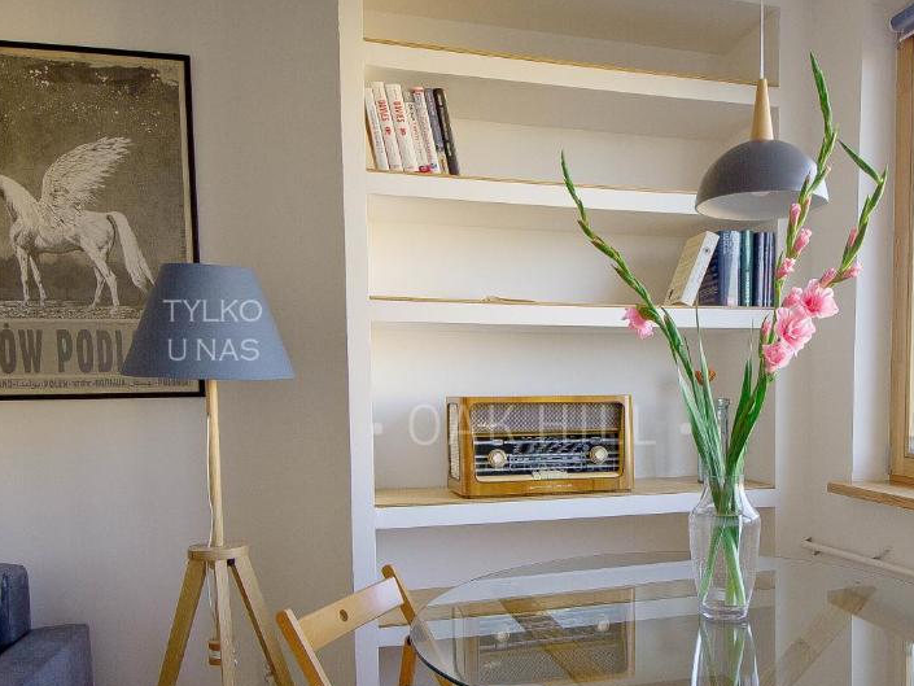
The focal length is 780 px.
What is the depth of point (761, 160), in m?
1.579
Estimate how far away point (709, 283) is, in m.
2.605
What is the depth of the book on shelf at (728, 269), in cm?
258.6
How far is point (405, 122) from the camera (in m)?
2.328
